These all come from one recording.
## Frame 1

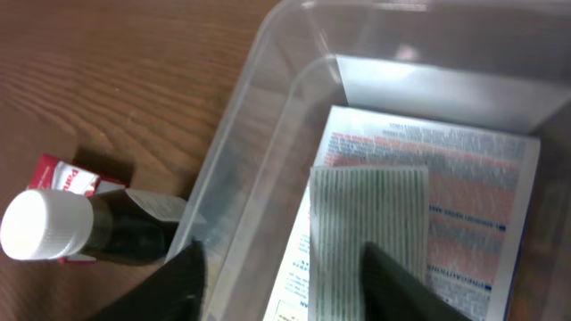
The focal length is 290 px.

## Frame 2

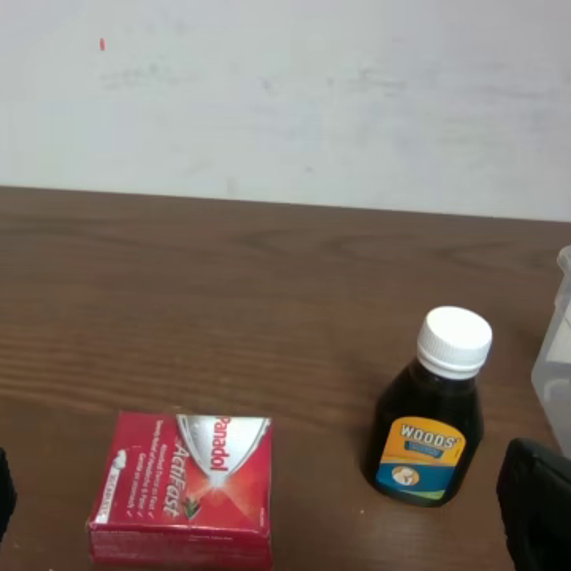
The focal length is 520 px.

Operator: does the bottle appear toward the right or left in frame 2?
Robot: Right
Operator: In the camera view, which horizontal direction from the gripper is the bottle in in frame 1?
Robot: Left
